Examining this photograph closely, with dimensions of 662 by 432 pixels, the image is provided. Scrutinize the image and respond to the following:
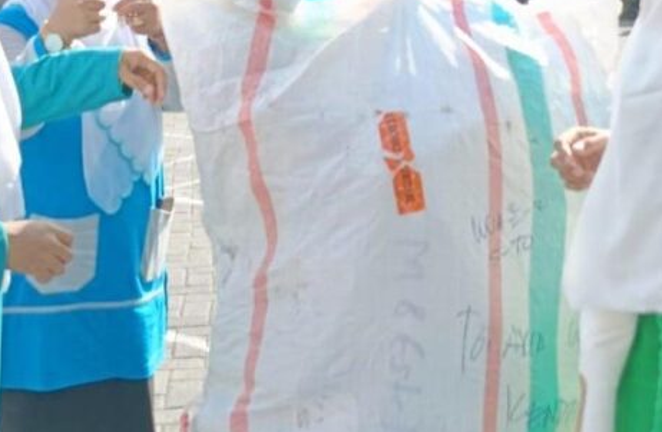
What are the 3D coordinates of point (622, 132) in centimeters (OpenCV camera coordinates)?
(39, -11, 158)

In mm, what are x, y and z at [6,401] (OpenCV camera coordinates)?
(-692, 395, 2598)

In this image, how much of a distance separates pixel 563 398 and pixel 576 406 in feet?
0.14

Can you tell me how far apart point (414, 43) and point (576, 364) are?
648mm

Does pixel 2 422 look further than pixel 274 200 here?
Yes

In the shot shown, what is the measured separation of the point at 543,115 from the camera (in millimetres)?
2097

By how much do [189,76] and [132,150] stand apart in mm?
524

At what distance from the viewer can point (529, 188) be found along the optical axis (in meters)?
2.08

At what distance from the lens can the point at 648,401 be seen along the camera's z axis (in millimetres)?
1701

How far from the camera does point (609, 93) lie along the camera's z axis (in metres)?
2.21

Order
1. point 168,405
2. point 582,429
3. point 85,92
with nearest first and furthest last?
point 582,429, point 85,92, point 168,405

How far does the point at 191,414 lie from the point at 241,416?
0.15 m

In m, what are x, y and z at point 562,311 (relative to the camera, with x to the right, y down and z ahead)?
(0.41, 0.17, 2.14)

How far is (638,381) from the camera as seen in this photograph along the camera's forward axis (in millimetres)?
1705

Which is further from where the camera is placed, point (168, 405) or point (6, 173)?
point (168, 405)

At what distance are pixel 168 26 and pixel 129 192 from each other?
0.55m

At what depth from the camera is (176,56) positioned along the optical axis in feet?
6.89

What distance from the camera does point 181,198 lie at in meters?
7.16

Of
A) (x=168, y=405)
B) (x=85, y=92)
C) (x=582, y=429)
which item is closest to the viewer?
(x=582, y=429)

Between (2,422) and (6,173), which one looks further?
(2,422)

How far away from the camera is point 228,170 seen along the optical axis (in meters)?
2.05

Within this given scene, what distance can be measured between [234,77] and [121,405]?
94 cm

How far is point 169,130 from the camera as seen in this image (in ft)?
30.3
